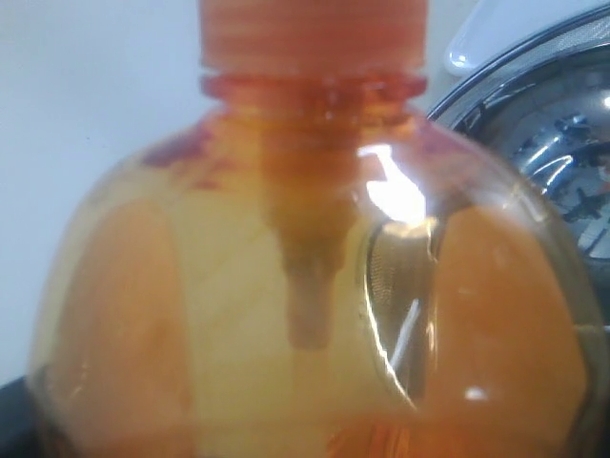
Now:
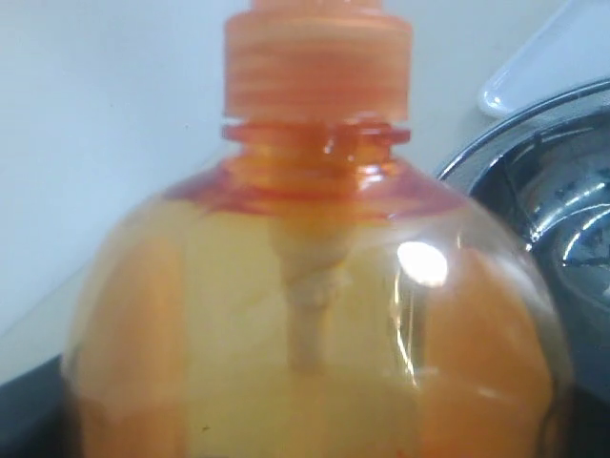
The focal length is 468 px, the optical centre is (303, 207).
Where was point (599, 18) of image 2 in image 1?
out of view
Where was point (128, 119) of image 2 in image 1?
[108, 147]
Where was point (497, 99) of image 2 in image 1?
[461, 58]
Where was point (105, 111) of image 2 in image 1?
[83, 143]
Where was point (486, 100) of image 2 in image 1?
[451, 60]
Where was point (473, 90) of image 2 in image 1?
[441, 54]
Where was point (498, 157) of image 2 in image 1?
[461, 121]
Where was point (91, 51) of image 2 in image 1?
[57, 87]
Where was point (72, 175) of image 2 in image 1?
[64, 211]
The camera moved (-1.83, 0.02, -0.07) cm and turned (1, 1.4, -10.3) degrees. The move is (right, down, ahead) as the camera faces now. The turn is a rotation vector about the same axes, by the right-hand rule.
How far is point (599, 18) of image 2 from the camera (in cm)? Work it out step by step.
In image 1: out of view, so can't triangulate
Estimated depth ≈ 40.3 cm
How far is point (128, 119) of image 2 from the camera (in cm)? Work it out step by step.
In image 1: (108, 147)
Lens distortion: small
With the camera's turn undone = (108, 147) rotated by (-1, -1.4, 10.3) degrees = (108, 120)
Disparity in x = 108 - 128 = -20 px
Pixels from centre = 108 - 303 = -195 px
Depth = (focal length × move right - pixels from centre × move ahead) / disparity = (468 × (-1.83) - (-195) × (-0.07)) / (-20) = (-856.44 - 13.65) / (-20) = -870.09 / (-20) = 43.5 cm
